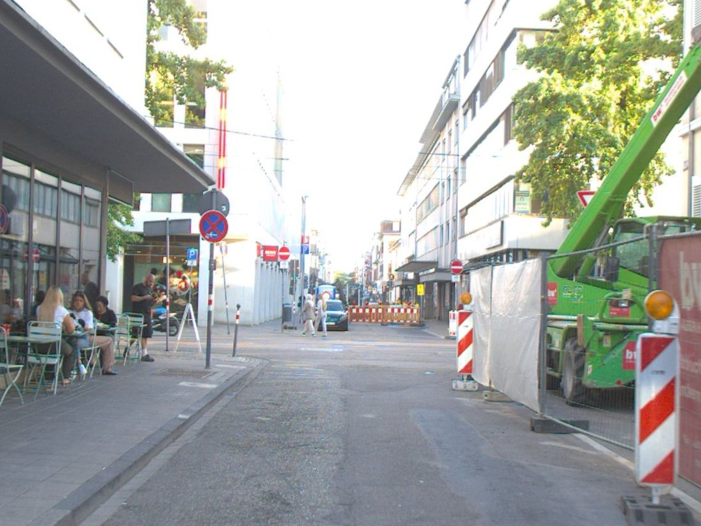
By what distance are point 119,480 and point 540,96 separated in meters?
31.3

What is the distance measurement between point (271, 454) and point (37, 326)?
213 inches

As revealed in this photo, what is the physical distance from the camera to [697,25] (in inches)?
525

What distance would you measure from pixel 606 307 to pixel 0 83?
30.2 feet

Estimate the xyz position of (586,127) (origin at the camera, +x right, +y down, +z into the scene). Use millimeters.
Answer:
(8906, -4874, 38689)

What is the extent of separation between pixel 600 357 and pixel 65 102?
7987mm

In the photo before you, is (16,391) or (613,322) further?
(613,322)

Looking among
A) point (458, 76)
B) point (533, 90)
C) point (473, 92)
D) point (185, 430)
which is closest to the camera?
point (185, 430)

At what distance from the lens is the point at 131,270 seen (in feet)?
157

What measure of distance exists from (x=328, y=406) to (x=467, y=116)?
48.3 metres

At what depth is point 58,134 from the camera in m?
14.8

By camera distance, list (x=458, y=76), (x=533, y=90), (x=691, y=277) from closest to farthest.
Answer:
(x=691, y=277), (x=533, y=90), (x=458, y=76)

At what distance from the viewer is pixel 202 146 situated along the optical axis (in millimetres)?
44403

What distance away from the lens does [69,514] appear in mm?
6970

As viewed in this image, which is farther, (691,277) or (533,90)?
(533,90)

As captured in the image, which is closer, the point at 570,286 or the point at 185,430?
the point at 185,430

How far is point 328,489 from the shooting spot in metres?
8.08

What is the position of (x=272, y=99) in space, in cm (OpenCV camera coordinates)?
(-440, -887, 5870)

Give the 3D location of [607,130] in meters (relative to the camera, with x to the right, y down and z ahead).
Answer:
(9.69, -4.77, 38.64)

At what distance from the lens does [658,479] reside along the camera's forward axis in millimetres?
7298

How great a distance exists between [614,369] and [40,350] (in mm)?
8103

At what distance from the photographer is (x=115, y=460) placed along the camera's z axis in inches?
355

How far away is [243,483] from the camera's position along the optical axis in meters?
8.33
